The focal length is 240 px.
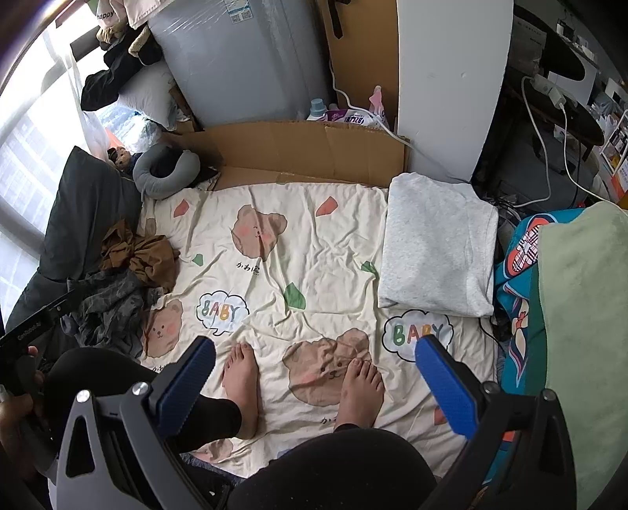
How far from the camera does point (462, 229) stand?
1.686 feet

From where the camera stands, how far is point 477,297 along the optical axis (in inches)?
17.56

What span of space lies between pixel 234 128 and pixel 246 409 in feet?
2.919

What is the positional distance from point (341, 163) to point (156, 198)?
2.430 feet

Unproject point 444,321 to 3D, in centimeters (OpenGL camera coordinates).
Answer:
(32.2, -13.6, -52.8)

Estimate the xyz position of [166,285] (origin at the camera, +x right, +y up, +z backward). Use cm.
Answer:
(-50.7, -6.5, -71.4)

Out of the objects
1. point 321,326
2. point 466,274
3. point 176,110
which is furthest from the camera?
point 176,110

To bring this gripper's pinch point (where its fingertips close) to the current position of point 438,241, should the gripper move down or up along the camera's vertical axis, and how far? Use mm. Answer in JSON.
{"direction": "up", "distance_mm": 95}

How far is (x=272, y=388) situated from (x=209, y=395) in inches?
7.80

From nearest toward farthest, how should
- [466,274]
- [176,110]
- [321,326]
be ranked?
[466,274]
[321,326]
[176,110]

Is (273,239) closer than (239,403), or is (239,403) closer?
(239,403)

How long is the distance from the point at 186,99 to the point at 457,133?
3.062ft

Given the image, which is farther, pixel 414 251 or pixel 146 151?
pixel 146 151

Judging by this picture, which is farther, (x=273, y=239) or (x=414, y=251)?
(x=273, y=239)

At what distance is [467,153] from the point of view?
1.638 ft

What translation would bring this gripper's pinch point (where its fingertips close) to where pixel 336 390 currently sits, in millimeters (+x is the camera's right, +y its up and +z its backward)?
(51, -259, -390)

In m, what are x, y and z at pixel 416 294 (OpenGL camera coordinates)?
(0.221, -0.059, -0.491)

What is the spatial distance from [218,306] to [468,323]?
2.263 ft

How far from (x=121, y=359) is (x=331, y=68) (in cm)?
102.5

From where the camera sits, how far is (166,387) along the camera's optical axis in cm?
6.8

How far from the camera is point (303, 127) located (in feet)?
2.110

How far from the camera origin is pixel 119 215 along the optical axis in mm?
722

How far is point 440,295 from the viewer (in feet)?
1.546

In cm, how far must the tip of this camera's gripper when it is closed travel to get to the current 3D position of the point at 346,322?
46.2

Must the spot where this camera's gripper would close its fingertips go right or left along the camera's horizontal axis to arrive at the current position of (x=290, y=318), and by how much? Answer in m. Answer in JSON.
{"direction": "left", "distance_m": 0.064}

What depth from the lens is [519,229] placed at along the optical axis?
0.419 m

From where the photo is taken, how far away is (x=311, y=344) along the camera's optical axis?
56.8cm
